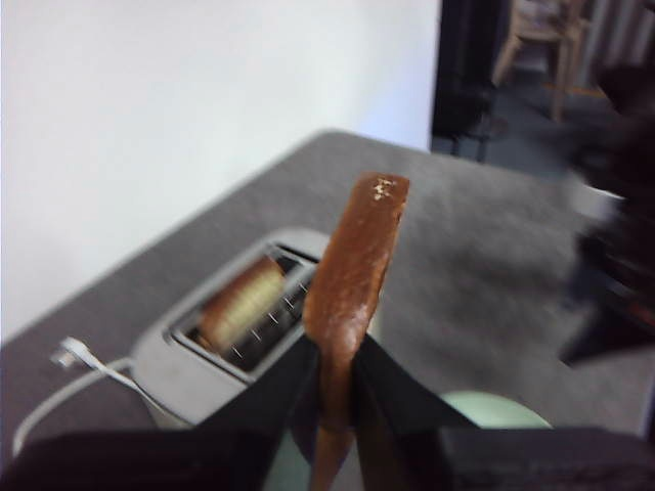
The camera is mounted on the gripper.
Input: Work out which of point column 540, row 149 and point column 5, row 90 is closer to the camera.
Output: point column 5, row 90
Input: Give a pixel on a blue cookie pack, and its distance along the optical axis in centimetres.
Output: not in the image
Input: At which pixel can you see any bread, and how far away, in centimetres?
Output: column 354, row 271, 11.5 centimeters
Input: What's the depth of point column 60, row 252 in this frame in centimetres?
Output: 70.4 centimeters
Input: Give the pixel coordinates of a cream toaster.
Output: column 194, row 353
